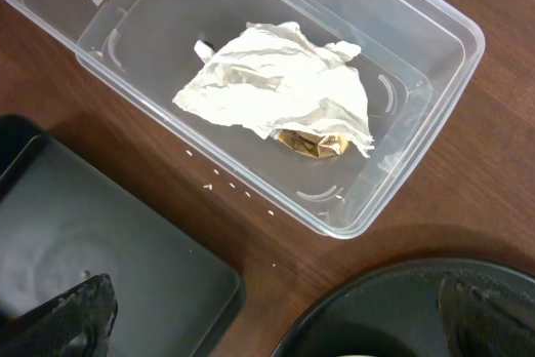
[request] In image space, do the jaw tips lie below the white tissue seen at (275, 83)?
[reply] Yes.
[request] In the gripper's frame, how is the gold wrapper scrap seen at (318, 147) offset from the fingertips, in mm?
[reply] It's 34 mm to the right, 39 mm down and 209 mm forward in the gripper's frame.
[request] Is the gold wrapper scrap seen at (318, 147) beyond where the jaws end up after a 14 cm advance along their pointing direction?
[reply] yes
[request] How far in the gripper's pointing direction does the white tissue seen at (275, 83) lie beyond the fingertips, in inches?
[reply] That'd be 8.9 in.
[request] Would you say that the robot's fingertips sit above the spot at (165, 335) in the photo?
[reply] Yes.
